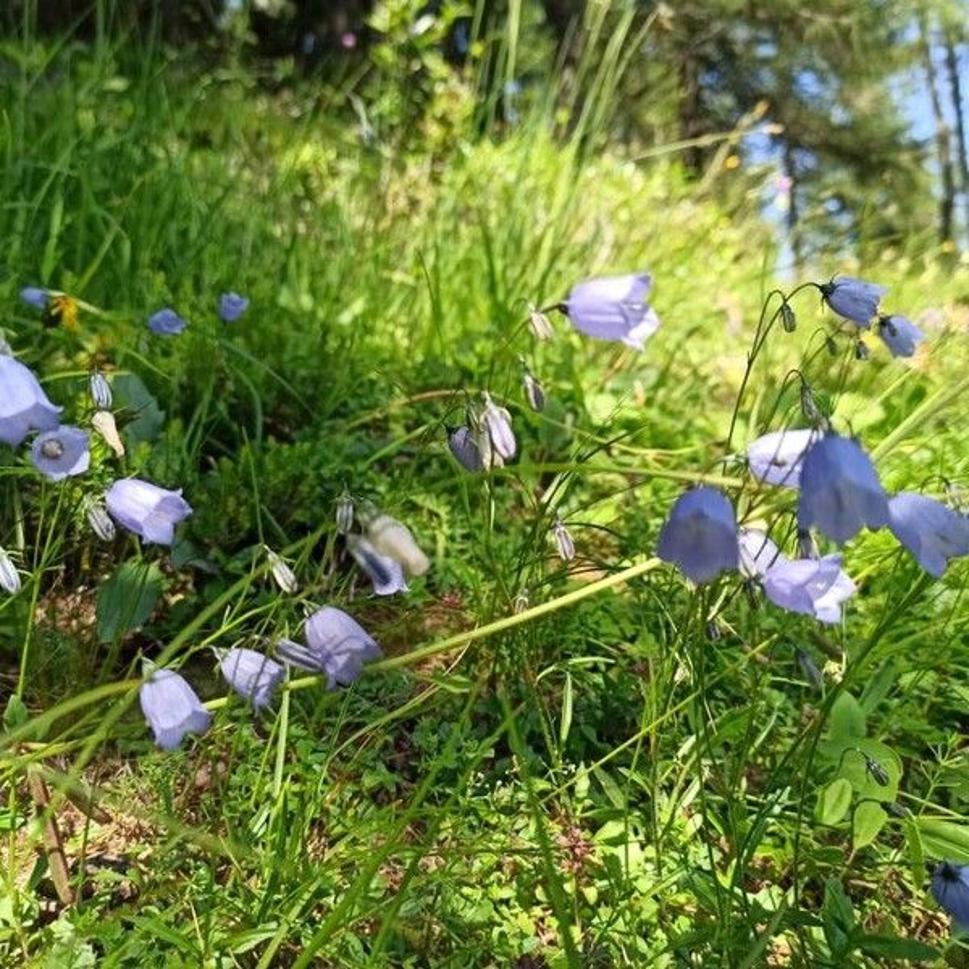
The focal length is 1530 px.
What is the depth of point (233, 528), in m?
0.475
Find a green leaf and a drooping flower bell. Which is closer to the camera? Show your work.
Green leaf: pixel (126, 599), depth: about 39.7 cm
Drooping flower bell: pixel (840, 490), depth: about 30.2 cm
Comparison: 30.2 < 39.7
Closer to the camera: drooping flower bell
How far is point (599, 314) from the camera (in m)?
0.397
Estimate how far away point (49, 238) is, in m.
0.576
